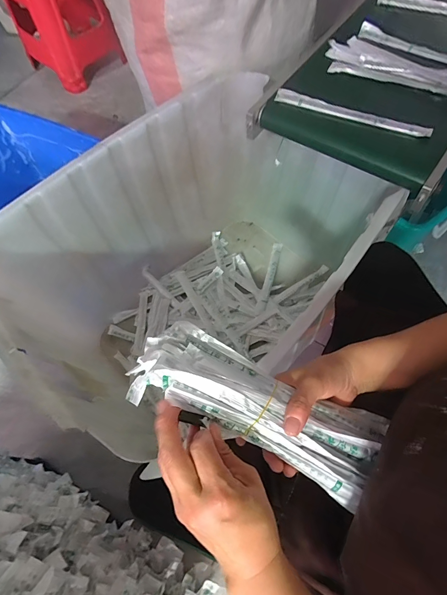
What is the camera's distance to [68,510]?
0.421m

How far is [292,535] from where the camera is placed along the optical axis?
34.3cm

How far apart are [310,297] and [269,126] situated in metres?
0.447

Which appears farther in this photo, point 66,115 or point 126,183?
point 66,115

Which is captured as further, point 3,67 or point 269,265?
point 3,67

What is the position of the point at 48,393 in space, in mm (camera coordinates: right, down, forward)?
(-242, 139, 474)

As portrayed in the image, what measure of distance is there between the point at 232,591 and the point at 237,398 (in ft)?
0.473

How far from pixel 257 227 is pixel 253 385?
0.851m

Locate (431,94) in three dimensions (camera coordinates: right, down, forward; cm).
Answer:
(37.1, -35.3, 62.3)

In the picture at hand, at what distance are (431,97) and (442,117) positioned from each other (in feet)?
0.165

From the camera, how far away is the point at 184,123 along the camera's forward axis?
0.767 meters

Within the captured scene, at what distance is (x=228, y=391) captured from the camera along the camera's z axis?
0.893ft

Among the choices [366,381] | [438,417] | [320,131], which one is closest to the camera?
[438,417]

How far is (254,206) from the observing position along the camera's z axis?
3.431 ft

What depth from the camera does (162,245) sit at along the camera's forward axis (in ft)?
3.122

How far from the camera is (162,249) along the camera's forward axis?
3.145ft

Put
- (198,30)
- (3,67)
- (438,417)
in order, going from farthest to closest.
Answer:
(3,67)
(198,30)
(438,417)

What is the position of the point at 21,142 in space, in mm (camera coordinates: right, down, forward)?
(-587, -442, 1106)

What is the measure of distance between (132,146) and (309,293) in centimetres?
55.7

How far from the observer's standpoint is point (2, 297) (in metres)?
0.621

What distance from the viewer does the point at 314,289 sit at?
0.964 metres

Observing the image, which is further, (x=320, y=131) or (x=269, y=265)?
(x=269, y=265)

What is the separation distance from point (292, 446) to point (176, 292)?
0.718 m
